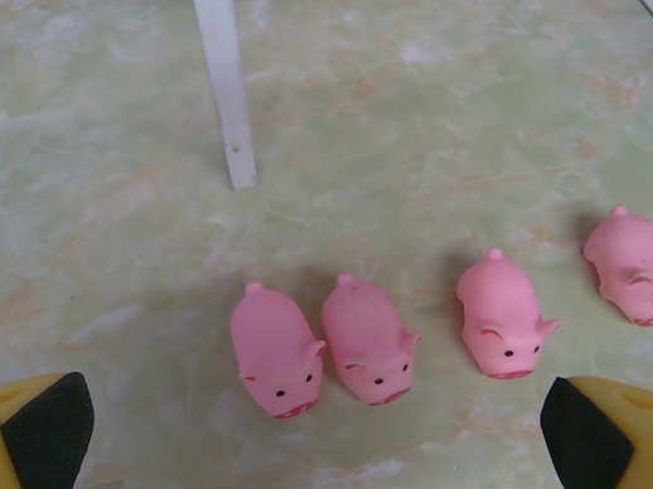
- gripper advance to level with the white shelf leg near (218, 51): 0.10 metres.
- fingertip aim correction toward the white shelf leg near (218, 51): Left 0.03 metres, up 0.04 metres.
